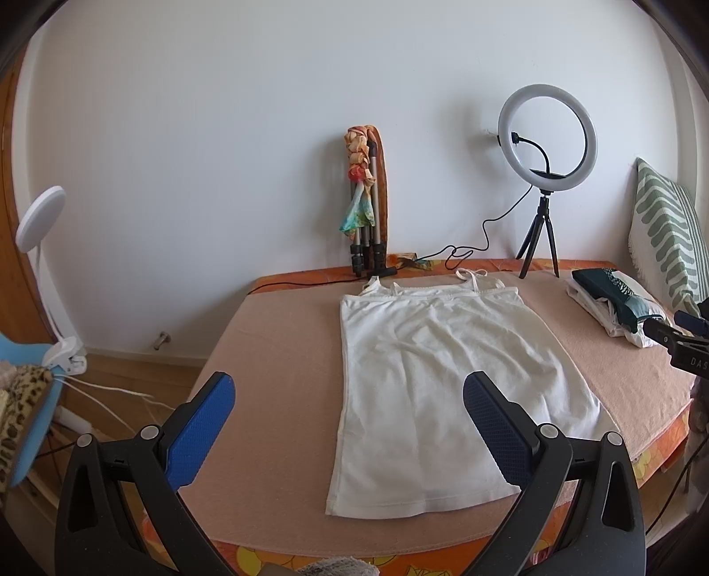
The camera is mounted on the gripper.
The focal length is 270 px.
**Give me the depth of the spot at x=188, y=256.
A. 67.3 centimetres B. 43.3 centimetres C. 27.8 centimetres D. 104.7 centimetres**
A

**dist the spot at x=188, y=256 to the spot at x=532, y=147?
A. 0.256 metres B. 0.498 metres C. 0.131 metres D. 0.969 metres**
D

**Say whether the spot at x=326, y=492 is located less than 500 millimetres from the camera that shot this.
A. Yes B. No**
A

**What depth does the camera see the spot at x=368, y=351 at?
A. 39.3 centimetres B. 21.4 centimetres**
A

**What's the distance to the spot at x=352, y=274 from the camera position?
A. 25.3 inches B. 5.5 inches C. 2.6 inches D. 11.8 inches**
A

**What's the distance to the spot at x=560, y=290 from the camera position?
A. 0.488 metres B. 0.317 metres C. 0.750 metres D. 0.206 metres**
A

